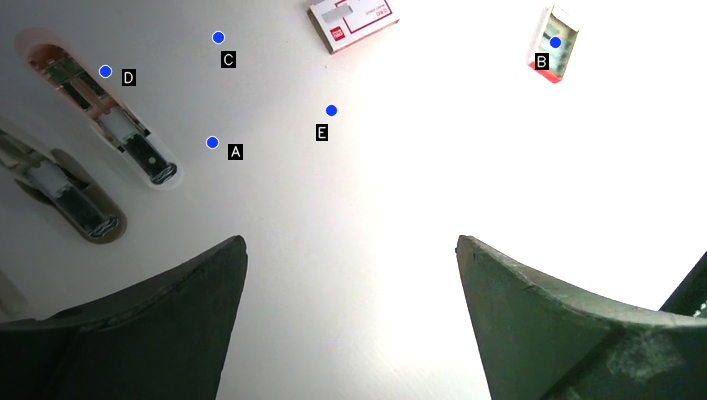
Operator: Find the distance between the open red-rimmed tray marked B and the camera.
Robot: 359 mm from the camera.
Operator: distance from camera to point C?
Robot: About 273 mm.
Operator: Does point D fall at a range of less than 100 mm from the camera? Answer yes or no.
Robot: no
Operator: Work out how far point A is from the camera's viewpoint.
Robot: Roughly 269 mm from the viewpoint.
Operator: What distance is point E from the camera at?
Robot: Point E sits about 295 mm away.
